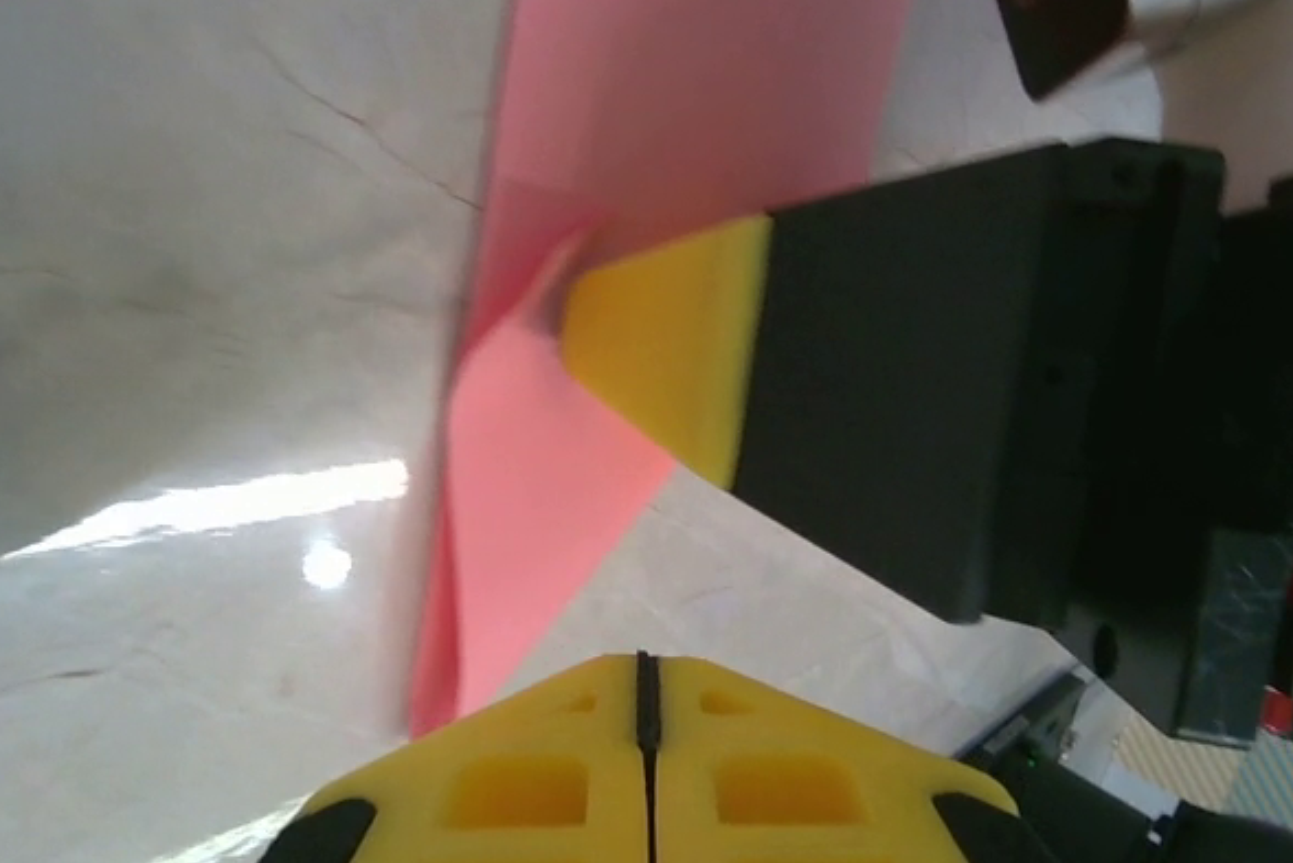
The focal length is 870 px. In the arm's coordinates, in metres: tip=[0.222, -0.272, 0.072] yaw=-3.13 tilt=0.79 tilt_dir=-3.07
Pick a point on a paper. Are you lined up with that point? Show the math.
Paper: at (688, 69)
Where the gripper would land if lowered vertically: (382, 514)
Error right in the picture ≈ 0.064 m
Error up in the picture ≈ 0.059 m
Picture right, in the arm's axes = (cos(yaw), sin(yaw)) = (cos(-3.13), sin(-3.13)) = (-1.000, -0.012)
Picture up, in the arm's axes = (-sin(yaw), cos(yaw)) = (0.012, -1.000)
Move = error right * picture right + error up * picture up = 0.064 * (-1.000, -0.012) + 0.059 * (0.012, -1.000) = (-0.063, -0.060) m
Target = tip + move = (0.222, -0.272) + (-0.063, -0.060) = (0.159, -0.332) m
Distance to move = sqrt((-0.063)^2 + (-0.060)^2) = 0.087 m
Lined up (within 0.02 m)? 0.087 >= 0.02, so no
